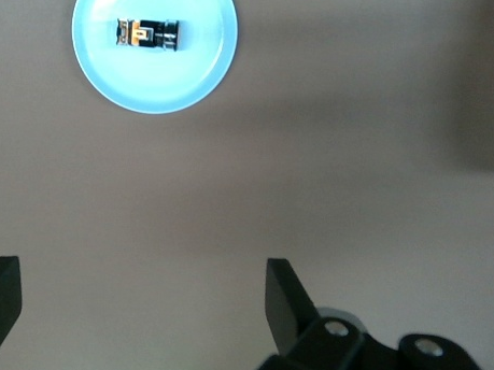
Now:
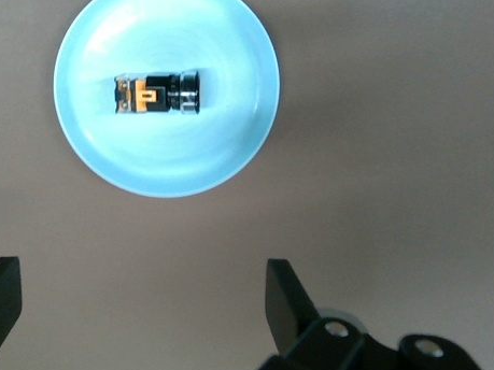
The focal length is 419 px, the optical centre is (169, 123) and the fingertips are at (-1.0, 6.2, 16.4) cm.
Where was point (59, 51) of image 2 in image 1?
out of view
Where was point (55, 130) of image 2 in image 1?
[69, 57]
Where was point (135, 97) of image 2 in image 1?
[131, 34]
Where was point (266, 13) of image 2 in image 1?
out of view
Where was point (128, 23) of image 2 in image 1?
out of view
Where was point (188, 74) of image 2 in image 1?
[171, 22]
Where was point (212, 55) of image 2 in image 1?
[190, 11]
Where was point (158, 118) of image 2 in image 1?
[146, 52]
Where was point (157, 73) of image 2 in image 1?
[149, 19]
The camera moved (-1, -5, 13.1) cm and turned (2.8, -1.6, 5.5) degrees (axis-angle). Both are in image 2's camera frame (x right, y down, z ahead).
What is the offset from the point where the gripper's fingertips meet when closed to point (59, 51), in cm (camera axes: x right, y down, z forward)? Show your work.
Match in image 1: out of view, so can't triangulate
Depth by eye ~ 33.5 cm
Right of the camera = (x - centre x) * depth / focal length = (59 - 169) * 33.5 / 419 = -8.8 cm
Down from the camera = (y - centre y) * depth / focal length = (51 - 123) * 33.5 / 419 = -5.8 cm
Offset = (right, down, depth) - fingertips = (-8.8, -5.8, 33.5) - (-1.0, 6.2, 16.4) = (-7.8, -12.0, 17.1) cm
If I closed now, would that point be between the fingertips? no
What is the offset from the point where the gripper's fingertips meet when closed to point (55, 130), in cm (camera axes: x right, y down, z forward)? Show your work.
Match in image 1: (69, 57)
Lens distortion: small
Corrected for the turn = (69, 57) rotated by (-2.8, 1.6, -5.5) degrees = (77, 87)
Shift in y = 87 - 130 = -43 px
Pixels from centre = 87 - 123 = -36 px
Depth = (focal length * move down - pixels from centre * move ahead) / shift = (419 * (-5) - (-36) * 13.1) / (-43) = (-2095 - (-471.6)) / (-43) = -1623.4 / (-43) = 37.8 cm
Right of the camera = (x - centre x) * depth / focal length = (55 - 169) * 37.8 / 419 = -10.3 cm
Down from the camera = (y - centre y) * depth / focal length = (130 - 123) * 37.8 / 419 = 0.6 cm
Offset = (right, down, depth) - fingertips = (-10.3, 0.6, 37.8) - (-1.0, 6.2, 16.4) = (-9.3, -5.6, 21.4) cm
If I closed now, would that point be between the fingertips? no
